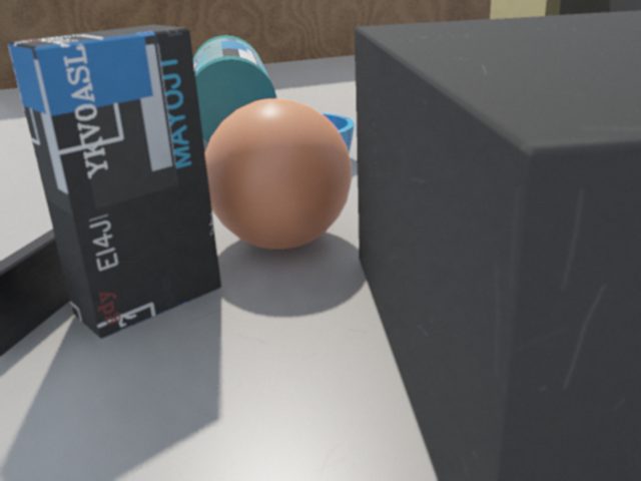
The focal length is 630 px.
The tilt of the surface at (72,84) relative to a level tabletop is 90°.
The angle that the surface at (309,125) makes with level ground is 38°.
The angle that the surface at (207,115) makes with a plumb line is 0°.
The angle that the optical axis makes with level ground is 25°.
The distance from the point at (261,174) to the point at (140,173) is 50 mm.
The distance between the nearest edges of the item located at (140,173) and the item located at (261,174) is 13 mm.
